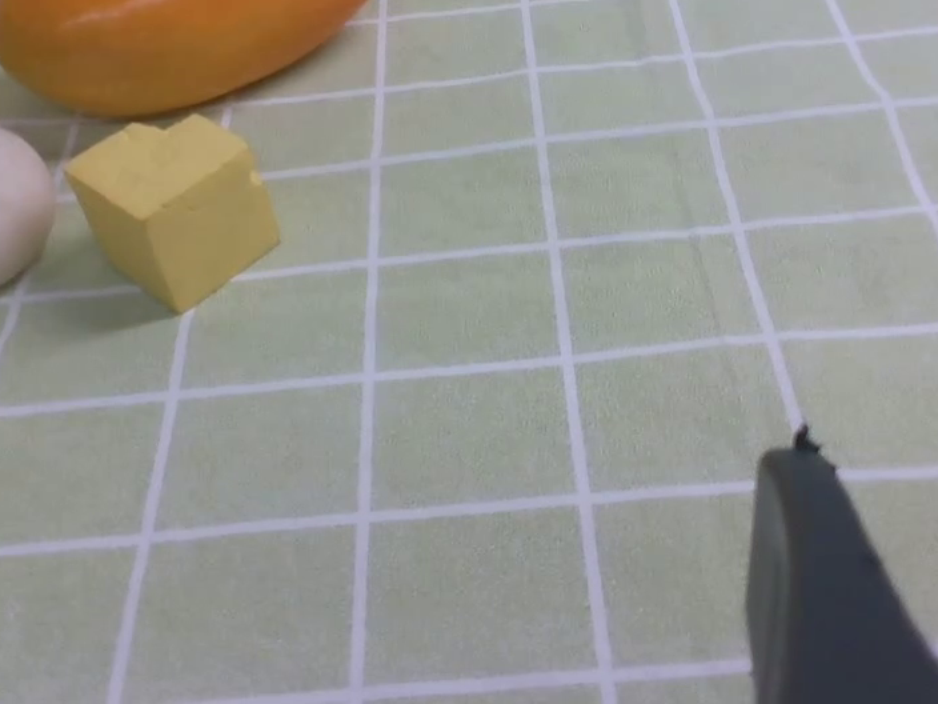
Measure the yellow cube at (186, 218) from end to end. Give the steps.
Real size: about 4.7 cm
Opposite edges: (133, 124), (223, 283)
Size in the image = sqrt((223 - 133)^2 + (283 - 124)^2) = 183 px
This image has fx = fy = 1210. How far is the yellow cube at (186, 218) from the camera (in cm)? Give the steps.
Distance from the camera = focal length * real size / size in the image = 1210 * 4.7 / 183 = 31.1 cm
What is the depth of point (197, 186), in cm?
29.5
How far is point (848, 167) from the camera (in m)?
0.32
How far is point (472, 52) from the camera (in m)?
0.38
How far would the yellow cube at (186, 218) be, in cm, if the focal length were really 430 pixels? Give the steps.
Distance from the camera = focal length * real size / size in the image = 430 * 4.7 / 183 = 11.0 cm
